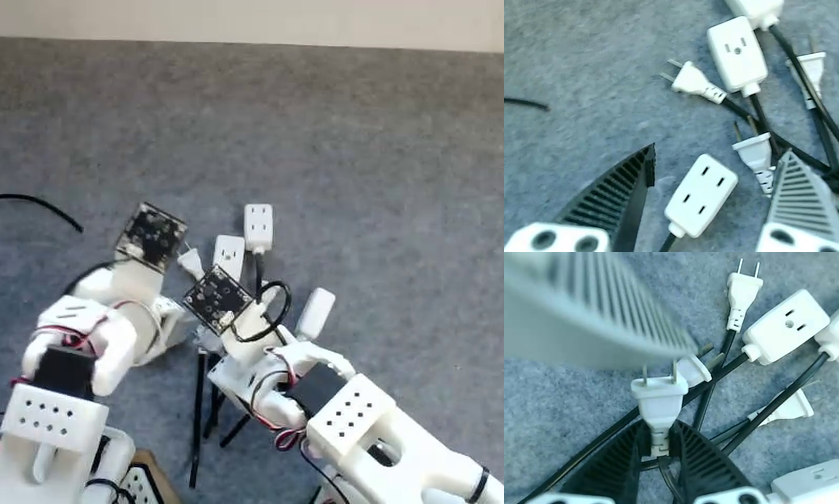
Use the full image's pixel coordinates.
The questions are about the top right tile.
[request] Can you tell whether the white outlet socket @ (701, 196) is broader than 0.015 m? Return a boolean.
[reply] True
[request] Estimate the distance between the camera and the white outlet socket @ (701, 196). Answer in metres.
[reply] 0.168 m
[request] From the image, estimate how long the white outlet socket @ (701, 196) really is. Answer in metres.
[reply] 0.057 m
[request] Work out how far the loose plug @ (694, 83) is from the camera's viewpoint. Answer in metres.
[reply] 0.198 m
